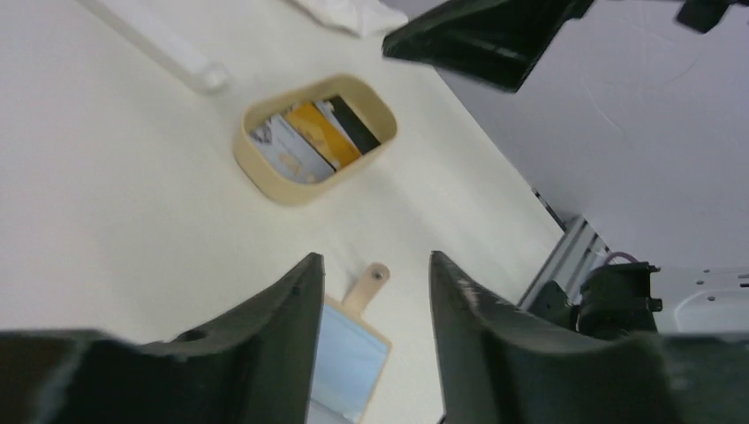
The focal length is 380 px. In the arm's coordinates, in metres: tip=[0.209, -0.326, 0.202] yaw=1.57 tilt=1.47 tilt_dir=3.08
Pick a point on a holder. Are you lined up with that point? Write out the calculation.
Holder: pixel (353, 354)
Where the gripper would land if lowered vertically: (251, 359)
Offset right in the image ≈ 0.084 m
Offset up in the image ≈ 0.011 m
Image right, in the arm's axes = (cos(yaw), sin(yaw)) = (cos(1.57), sin(1.57)) = (0.001, 1.000)
Image up, in the arm's axes = (-sin(yaw), cos(yaw)) = (-1.000, 0.001)
Move = offset right × image right + offset up × image up = 0.084 × (0.001, 1.000) + 0.011 × (-1.000, 0.001) = (-0.011, 0.084) m
New position = tip + move = (0.209, -0.326) + (-0.011, 0.084) = (0.198, -0.242) m
Distance to move = √((-0.011)² + 0.084²) = 0.085 m
Lined up (within 0.02 m)? 0.085 ≥ 0.02, so no
